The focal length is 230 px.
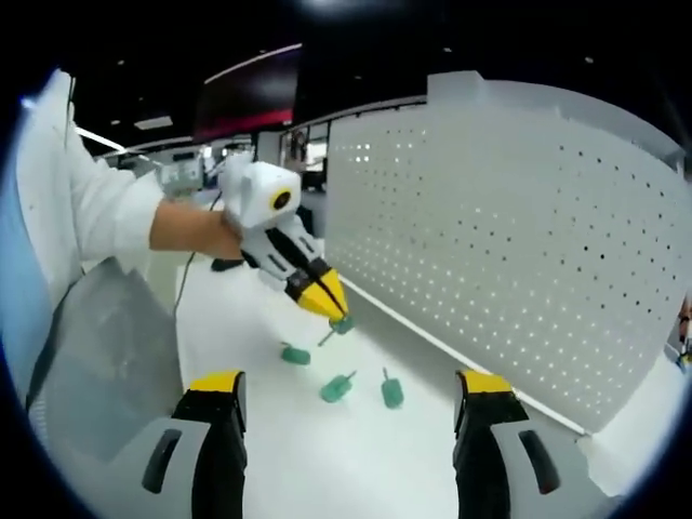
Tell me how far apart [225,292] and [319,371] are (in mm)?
299

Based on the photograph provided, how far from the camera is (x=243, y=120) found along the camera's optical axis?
26.27 inches

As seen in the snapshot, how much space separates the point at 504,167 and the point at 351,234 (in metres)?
0.34

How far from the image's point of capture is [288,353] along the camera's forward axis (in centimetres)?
31.0

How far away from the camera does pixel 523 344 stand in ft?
0.76

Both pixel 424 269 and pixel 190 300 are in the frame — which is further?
pixel 190 300

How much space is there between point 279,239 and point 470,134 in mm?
284

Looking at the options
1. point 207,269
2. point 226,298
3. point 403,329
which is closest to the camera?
point 403,329

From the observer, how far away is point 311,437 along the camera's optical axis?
199mm

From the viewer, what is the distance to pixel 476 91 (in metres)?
1.78

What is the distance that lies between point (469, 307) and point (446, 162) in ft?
0.70

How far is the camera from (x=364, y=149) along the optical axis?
1.325 ft

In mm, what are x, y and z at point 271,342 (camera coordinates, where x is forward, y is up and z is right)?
(339, -121, -126)

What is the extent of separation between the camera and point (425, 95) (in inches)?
103.43

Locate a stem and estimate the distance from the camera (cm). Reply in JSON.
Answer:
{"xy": [390, 393], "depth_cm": 25.7}

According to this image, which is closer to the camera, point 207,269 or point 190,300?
point 190,300

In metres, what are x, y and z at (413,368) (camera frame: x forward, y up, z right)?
(0.310, -0.152, 0.095)

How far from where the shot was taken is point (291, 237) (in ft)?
0.83
